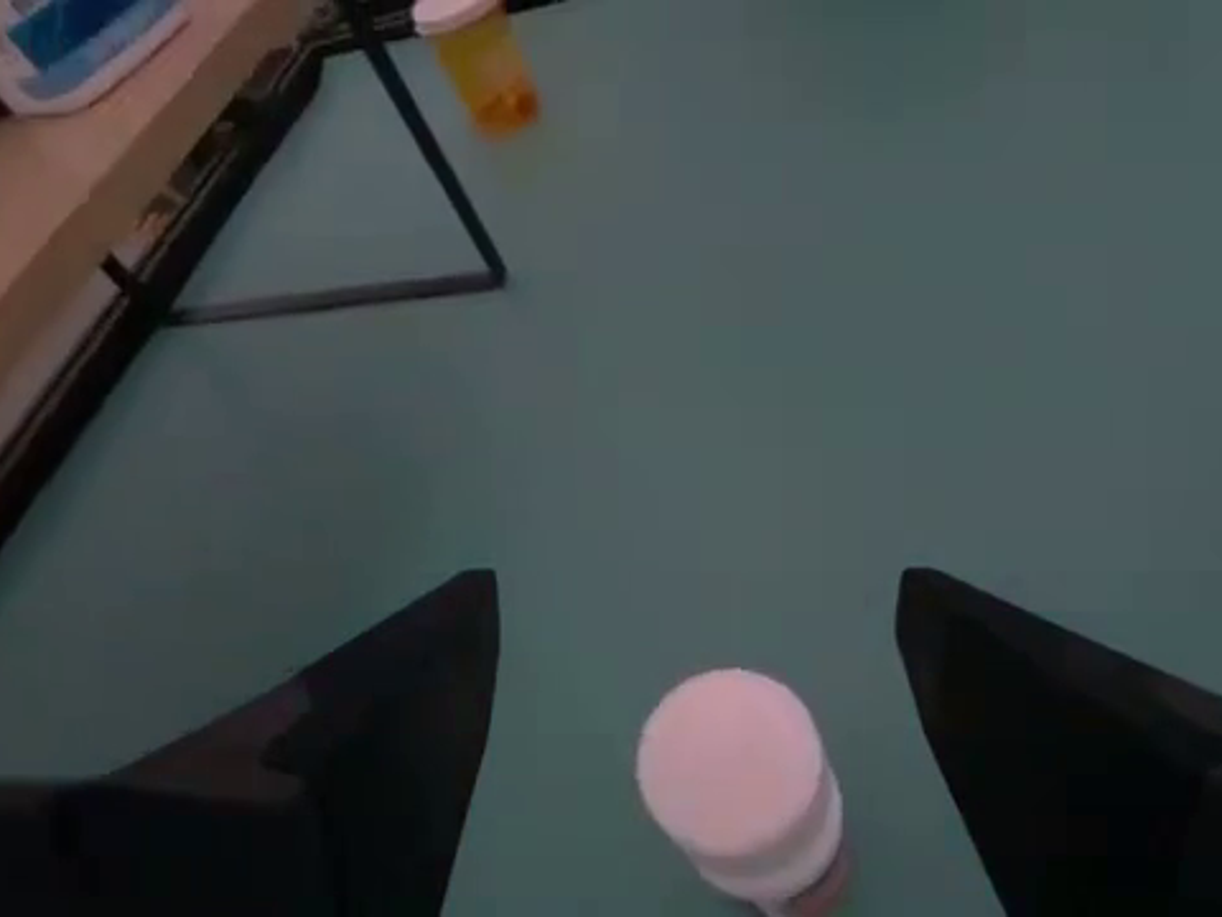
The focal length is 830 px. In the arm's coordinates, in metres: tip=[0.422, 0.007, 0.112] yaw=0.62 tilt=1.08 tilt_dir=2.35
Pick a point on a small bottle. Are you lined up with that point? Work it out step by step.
Small bottle: pixel (734, 775)
Where the gripper would land if it went straight down: (758, 735)
Error right in the image ≈ -0.005 m
Error up in the image ≈ -0.007 m
Image right, in the arm's axes = (cos(yaw), sin(yaw)) = (cos(0.62), sin(0.62)) = (0.814, 0.581)
Image up, in the arm's axes = (-sin(yaw), cos(yaw)) = (-0.581, 0.814)
Move = error right * image right + error up * image up = -0.005 * (0.814, 0.581) + (-0.007) * (-0.581, 0.814) = (0.000, -0.009) m
Target = tip + move = (0.422, 0.007) + (0.000, -0.009) = (0.422, -0.002) m
Length of the move = sqrt(0.000^2 + (-0.009)^2) = 0.009 m
Lined up (within 0.02 m)? 0.009 < 0.02, so yes
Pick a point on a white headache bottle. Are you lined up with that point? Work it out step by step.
White headache bottle: pixel (49, 49)
Where the gripper would land if it went straight down: (758, 735)
Error right in the image ≈ -0.156 m
Error up in the image ≈ 0.169 m
Image right, in the arm's axes = (cos(yaw), sin(yaw)) = (cos(0.62), sin(0.62)) = (0.814, 0.581)
Image up, in the arm's axes = (-sin(yaw), cos(yaw)) = (-0.581, 0.814)
Move = error right * image right + error up * image up = -0.156 * (0.814, 0.581) + 0.169 * (-0.581, 0.814) = (-0.225, 0.047) m
Target = tip + move = (0.422, 0.007) + (-0.225, 0.047) = (0.197, 0.054) m
Length of the move = sqrt((-0.225)^2 + 0.047^2) = 0.230 m
Lined up (within 0.02 m)? 0.230 >= 0.02, so no
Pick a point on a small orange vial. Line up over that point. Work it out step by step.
Small orange vial: pixel (492, 75)
Where the gripper would land if it went straight down: (758, 735)
Error right in the image ≈ -0.101 m
Error up in the image ≈ 0.367 m
Image right, in the arm's axes = (cos(yaw), sin(yaw)) = (cos(0.62), sin(0.62)) = (0.814, 0.581)
Image up, in the arm's axes = (-sin(yaw), cos(yaw)) = (-0.581, 0.814)
Move = error right * image right + error up * image up = -0.101 * (0.814, 0.581) + 0.367 * (-0.581, 0.814) = (-0.295, 0.240) m
Target = tip + move = (0.422, 0.007) + (-0.295, 0.240) = (0.127, 0.247) m
Length of the move = sqrt((-0.295)^2 + 0.240^2) = 0.380 m
Lined up already (within 0.02 m)? 0.380 >= 0.02, so no
